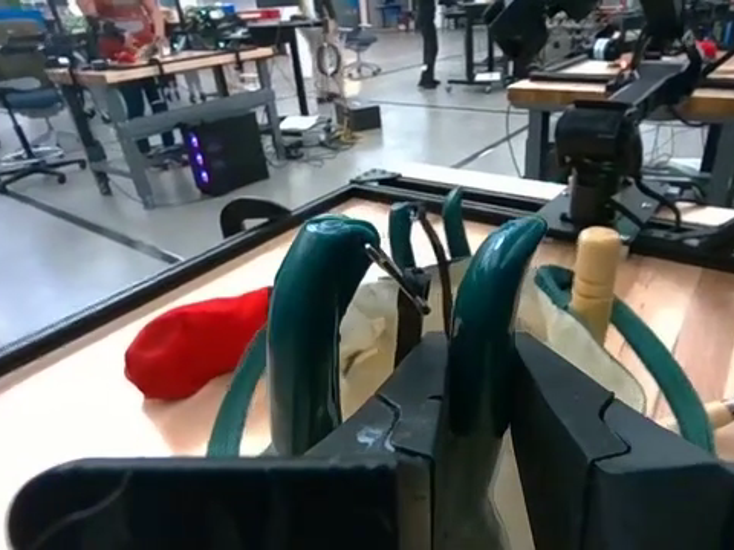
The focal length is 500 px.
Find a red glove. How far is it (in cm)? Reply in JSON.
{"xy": [187, 349], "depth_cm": 39.2}
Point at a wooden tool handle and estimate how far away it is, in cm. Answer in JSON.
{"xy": [730, 417], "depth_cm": 33.6}
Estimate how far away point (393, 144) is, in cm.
419.0
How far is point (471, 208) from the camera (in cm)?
69.8
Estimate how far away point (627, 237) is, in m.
0.570
